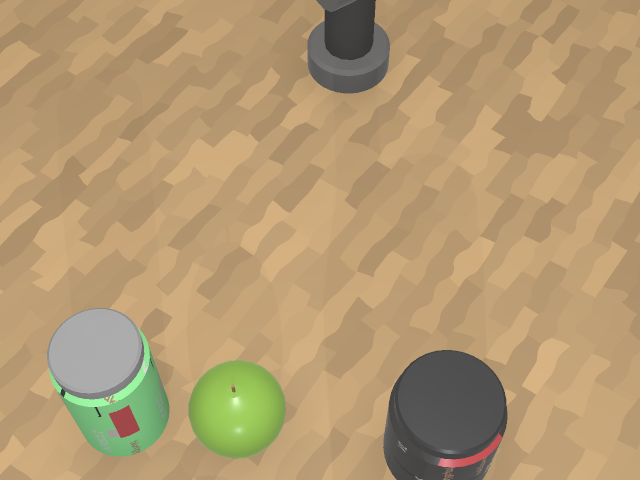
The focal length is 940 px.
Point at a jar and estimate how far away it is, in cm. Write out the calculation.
Position in the image: (444, 418)
Edge pixels: (387, 415), (506, 415)
Apparent span = 506 - 387 = 119 px
Real span ≈ 8.7 cm
Depth = focal length * real span / apparent span = 940 * 8.7 / 119 = 68.7 cm
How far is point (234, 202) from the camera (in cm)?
91.4
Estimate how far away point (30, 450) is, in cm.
78.1
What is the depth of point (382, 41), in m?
0.979
